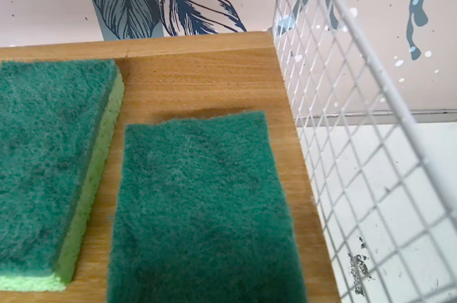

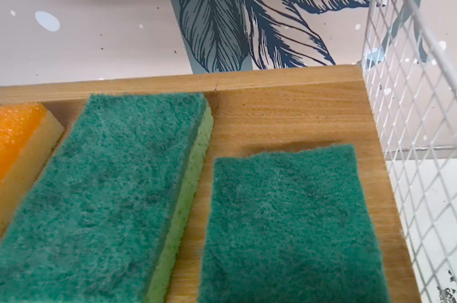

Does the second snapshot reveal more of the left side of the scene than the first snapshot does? Yes.
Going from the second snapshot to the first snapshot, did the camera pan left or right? Right.
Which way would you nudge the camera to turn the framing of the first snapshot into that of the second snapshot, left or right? Left.
